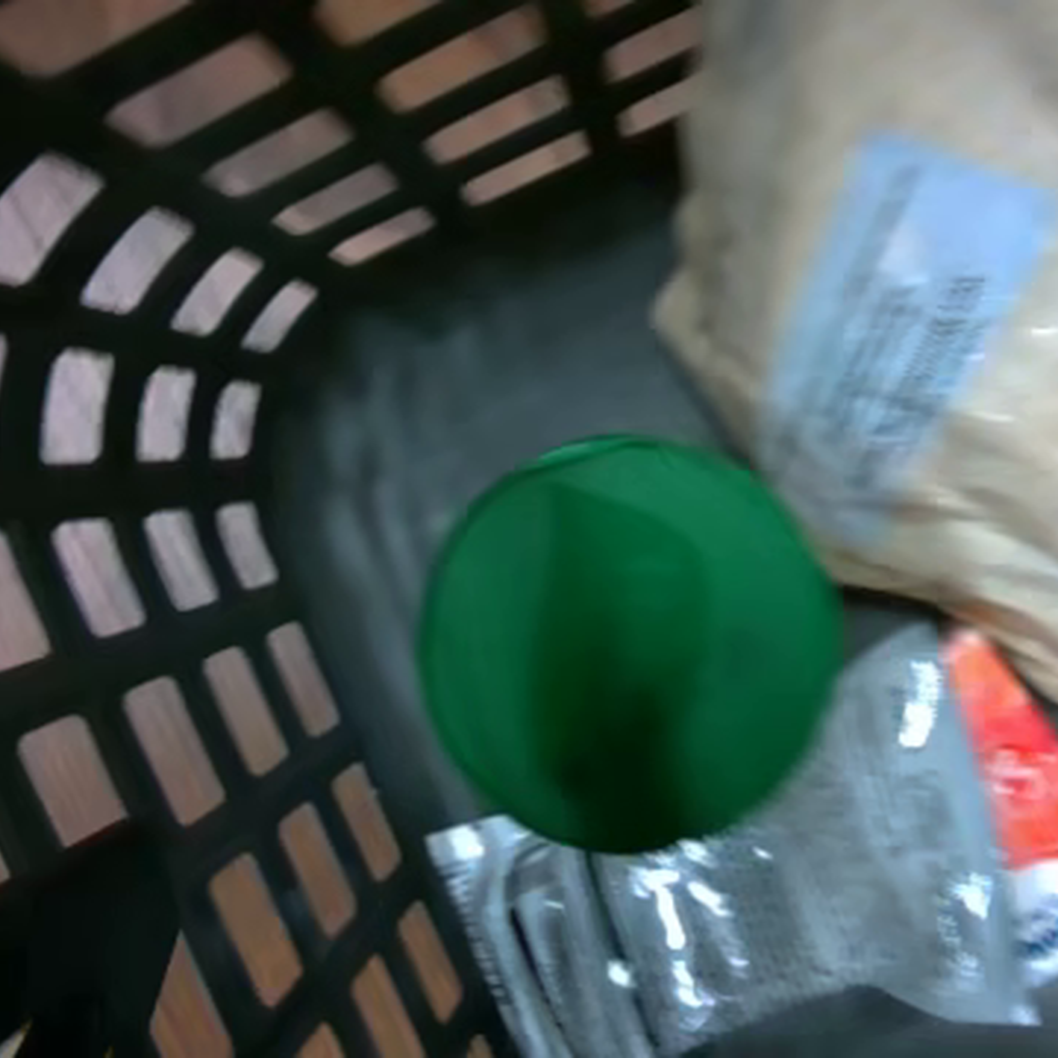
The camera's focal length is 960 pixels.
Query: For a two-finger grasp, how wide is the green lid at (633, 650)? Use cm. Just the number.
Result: 6.4
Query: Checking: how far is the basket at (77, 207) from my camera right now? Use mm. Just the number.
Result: 141
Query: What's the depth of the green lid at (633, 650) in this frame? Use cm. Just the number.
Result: 14.6
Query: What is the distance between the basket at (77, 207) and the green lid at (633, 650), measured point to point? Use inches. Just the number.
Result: 4.2
